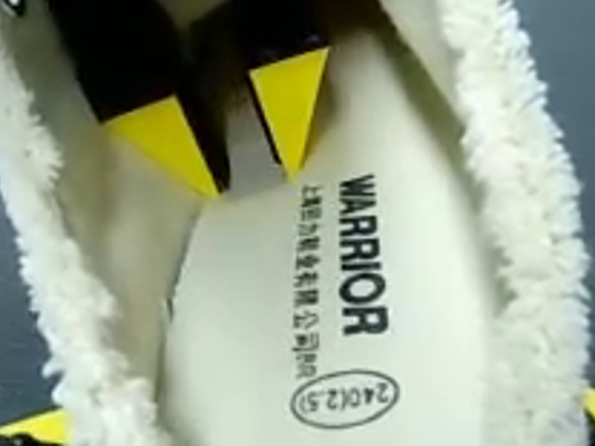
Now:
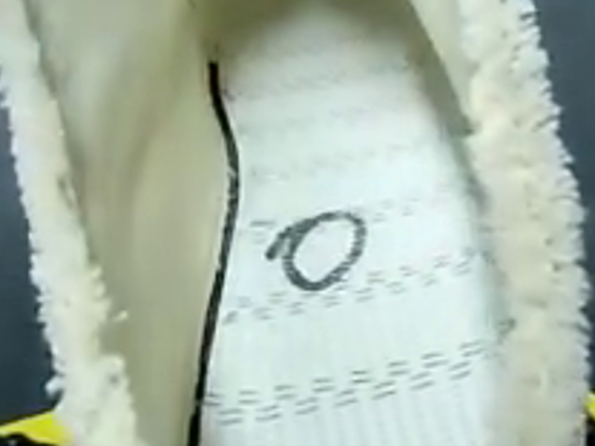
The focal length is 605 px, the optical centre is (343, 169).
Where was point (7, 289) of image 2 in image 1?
[10, 337]
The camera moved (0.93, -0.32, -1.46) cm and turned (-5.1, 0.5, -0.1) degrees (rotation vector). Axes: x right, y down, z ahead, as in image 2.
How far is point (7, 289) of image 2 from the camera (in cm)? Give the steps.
In image 1: (10, 337)
Lens distortion: too large to triangulate
Depth ≈ 16.0 cm
